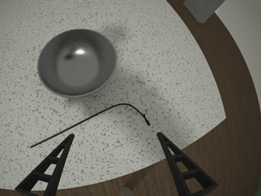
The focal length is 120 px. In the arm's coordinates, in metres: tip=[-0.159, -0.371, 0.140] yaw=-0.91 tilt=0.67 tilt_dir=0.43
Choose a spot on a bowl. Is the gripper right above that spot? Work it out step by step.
Bowl: pixel (77, 63)
Where the gripper would land if lowered vertically: (108, 133)
Gap right in the image ≈ -0.066 m
Gap up in the image ≈ 0.143 m
Image right, in the arm's axes = (cos(yaw), sin(yaw)) = (cos(-0.91), sin(-0.91)) = (0.614, -0.790)
Image up, in the arm's axes = (-sin(yaw), cos(yaw)) = (0.790, 0.614)
Move = gap right × image right + gap up × image up = -0.066 × (0.614, -0.790) + 0.143 × (0.790, 0.614) = (0.072, 0.140) m
Target = tip + move = (-0.159, -0.371) + (0.072, 0.140) = (-0.087, -0.231) m
Length of the move = √(0.072² + 0.140²) = 0.157 m
Lined up (within 0.02 m)? 0.157 ≥ 0.02, so no
